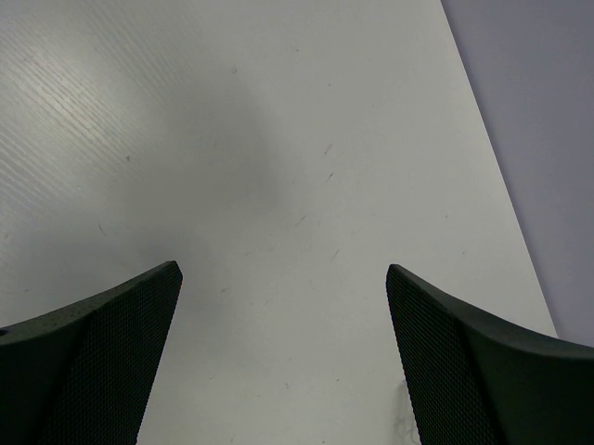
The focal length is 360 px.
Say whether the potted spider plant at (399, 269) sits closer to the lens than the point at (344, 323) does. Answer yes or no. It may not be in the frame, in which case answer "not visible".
not visible

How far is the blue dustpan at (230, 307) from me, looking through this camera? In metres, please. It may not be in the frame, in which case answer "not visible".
not visible

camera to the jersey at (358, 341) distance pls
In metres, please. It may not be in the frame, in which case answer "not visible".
not visible

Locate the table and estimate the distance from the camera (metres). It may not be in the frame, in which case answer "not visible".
(279, 139), 0.340 m

